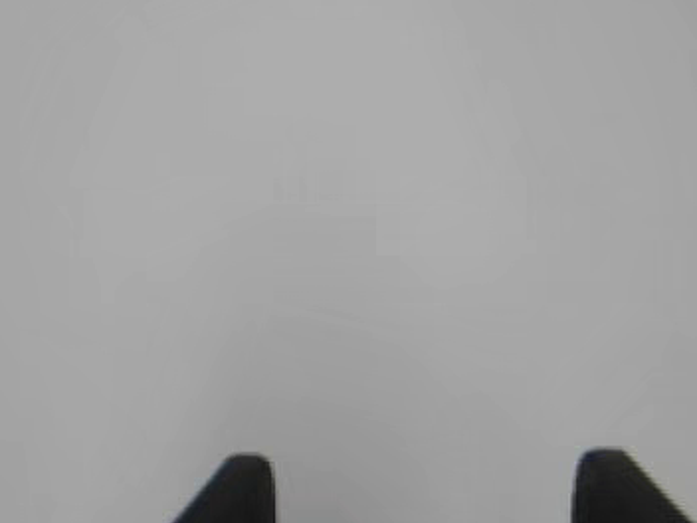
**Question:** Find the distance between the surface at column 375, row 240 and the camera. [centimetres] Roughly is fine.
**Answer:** 47 cm.

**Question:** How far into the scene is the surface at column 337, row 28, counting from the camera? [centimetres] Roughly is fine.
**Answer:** 58 cm.

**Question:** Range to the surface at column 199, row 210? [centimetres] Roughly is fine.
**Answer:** 50 cm.

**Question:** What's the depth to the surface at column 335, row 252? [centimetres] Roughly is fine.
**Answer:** 47 cm.

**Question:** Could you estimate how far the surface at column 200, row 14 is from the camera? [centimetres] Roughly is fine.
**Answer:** 61 cm.

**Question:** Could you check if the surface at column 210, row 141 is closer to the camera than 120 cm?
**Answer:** Yes.

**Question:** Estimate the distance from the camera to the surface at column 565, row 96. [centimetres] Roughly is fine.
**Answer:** 52 cm.

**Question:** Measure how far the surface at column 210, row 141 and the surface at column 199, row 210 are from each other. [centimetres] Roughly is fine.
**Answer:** 5 cm.

